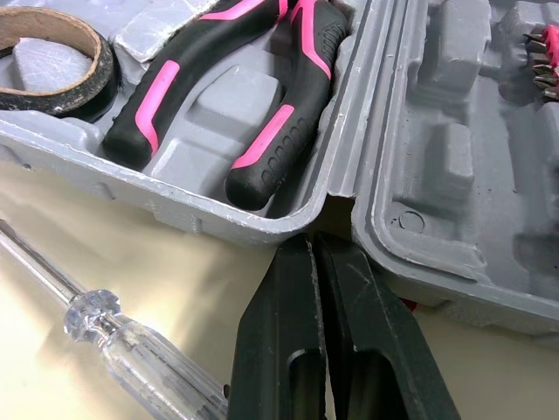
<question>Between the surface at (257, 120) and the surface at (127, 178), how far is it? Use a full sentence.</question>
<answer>The vector from the surface at (127, 178) to the surface at (257, 120) has a length of 1.8 in.</answer>
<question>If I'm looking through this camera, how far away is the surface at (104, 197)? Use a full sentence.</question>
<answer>The surface at (104, 197) appears at a camera distance of 3.8 in.</answer>
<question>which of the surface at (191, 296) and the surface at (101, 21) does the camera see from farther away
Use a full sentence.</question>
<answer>Of the two, the surface at (191, 296) and the surface at (101, 21), the farther is the surface at (101, 21).</answer>
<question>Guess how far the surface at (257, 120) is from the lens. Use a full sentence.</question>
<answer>In camera coordinates, the surface at (257, 120) has a depth of 4.3 in.</answer>
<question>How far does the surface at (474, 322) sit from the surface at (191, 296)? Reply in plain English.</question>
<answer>Straight-line distance, the surface at (191, 296) to the surface at (474, 322): 3.0 in.</answer>
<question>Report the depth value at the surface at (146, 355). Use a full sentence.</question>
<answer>The distance from the camera to the surface at (146, 355) is 3.4 in.</answer>
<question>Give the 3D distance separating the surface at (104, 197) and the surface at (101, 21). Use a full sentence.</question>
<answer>As the crow flies, the surface at (104, 197) to the surface at (101, 21) is 2.8 in.</answer>
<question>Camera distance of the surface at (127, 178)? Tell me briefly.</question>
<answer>The depth at the surface at (127, 178) is 3.2 in.</answer>
